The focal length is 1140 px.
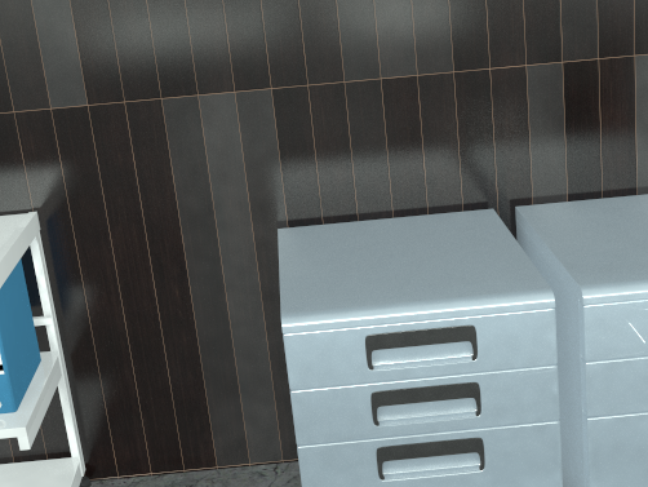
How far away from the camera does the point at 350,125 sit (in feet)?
7.93

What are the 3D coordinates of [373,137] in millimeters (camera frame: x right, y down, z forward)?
(106, -226, 2430)

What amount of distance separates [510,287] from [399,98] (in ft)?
1.93

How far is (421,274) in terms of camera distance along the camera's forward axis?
82.5 inches

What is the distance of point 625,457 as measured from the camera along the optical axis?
2074 millimetres

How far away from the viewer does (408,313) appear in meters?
1.95

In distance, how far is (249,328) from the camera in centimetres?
257

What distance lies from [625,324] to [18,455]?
1.45 meters

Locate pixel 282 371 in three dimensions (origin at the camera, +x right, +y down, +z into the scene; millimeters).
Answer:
(-95, 290, 2615)

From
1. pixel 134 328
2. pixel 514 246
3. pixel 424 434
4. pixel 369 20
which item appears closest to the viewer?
pixel 424 434

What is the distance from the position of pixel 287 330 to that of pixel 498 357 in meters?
0.37

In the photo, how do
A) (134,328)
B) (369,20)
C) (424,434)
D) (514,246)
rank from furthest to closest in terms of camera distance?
1. (134,328)
2. (369,20)
3. (514,246)
4. (424,434)

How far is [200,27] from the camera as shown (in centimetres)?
234

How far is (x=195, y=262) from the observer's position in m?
2.51

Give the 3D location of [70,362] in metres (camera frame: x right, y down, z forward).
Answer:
(-0.57, 0.27, 2.58)

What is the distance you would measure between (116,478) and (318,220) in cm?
79

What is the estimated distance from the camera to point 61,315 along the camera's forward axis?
2.54 m

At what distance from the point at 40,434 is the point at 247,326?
0.55 m

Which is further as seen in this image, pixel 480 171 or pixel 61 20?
pixel 480 171

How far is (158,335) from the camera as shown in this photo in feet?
8.42

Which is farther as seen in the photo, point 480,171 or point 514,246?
point 480,171

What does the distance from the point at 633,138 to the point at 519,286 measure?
2.11 feet

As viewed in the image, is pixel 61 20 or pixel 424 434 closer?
pixel 424 434
